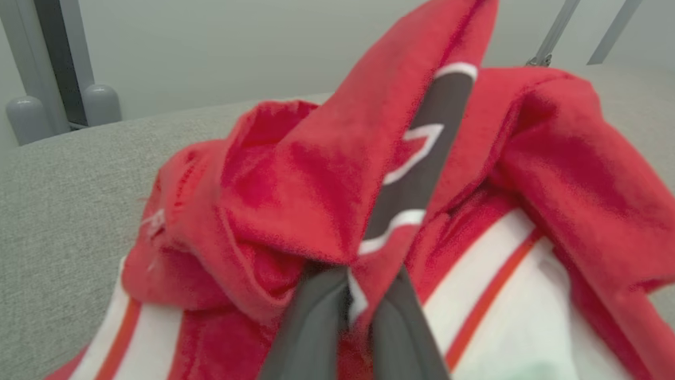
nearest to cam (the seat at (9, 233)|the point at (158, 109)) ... the seat at (9, 233)
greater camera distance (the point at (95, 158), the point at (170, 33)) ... the point at (170, 33)
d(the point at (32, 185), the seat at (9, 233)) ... 4.1 centimetres
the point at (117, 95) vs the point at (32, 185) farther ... the point at (117, 95)
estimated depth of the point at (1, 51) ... 42.2 centimetres
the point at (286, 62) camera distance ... 64.3 centimetres
